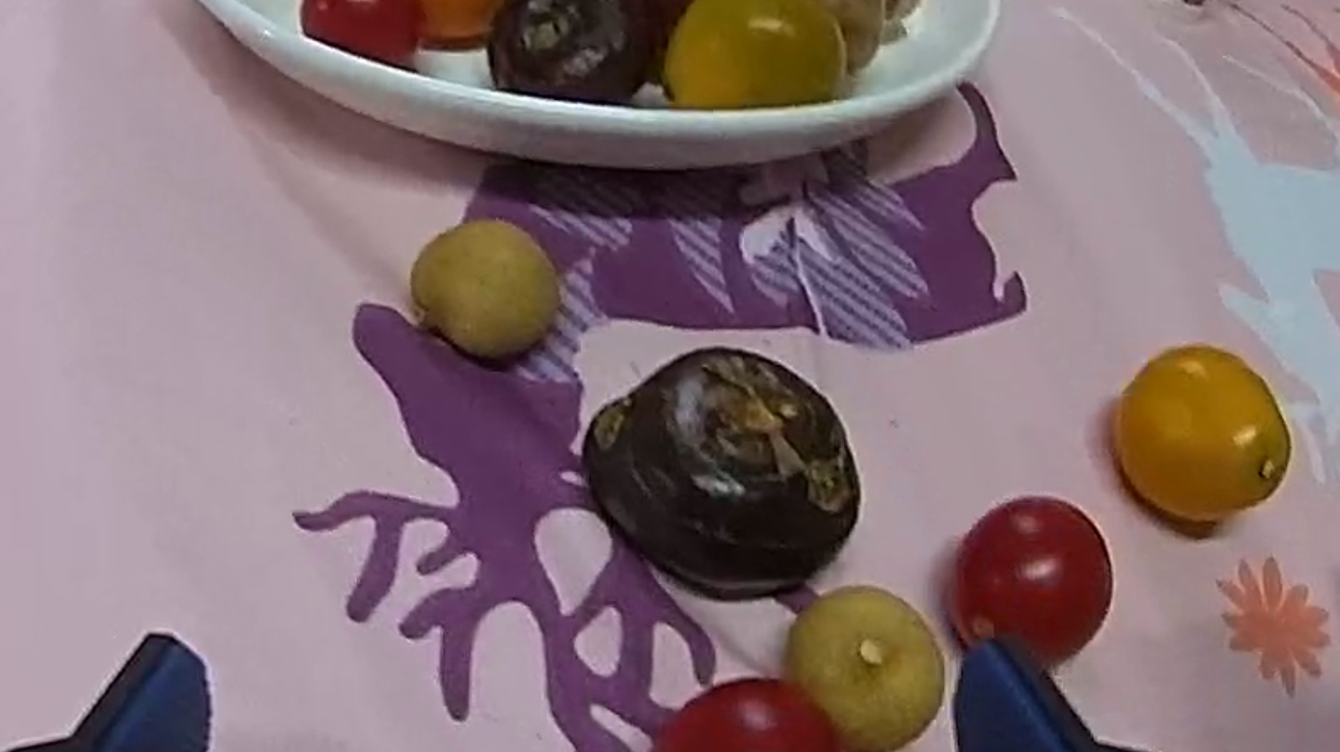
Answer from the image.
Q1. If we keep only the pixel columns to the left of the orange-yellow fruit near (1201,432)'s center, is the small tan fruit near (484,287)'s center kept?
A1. yes

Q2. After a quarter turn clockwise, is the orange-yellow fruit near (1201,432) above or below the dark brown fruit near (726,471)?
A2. below

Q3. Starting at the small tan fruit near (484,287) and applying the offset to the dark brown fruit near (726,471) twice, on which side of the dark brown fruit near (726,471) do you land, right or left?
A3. right

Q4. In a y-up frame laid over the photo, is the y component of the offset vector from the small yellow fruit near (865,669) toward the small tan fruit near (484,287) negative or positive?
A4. positive

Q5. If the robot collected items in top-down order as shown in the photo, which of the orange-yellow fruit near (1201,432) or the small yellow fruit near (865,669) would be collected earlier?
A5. the orange-yellow fruit

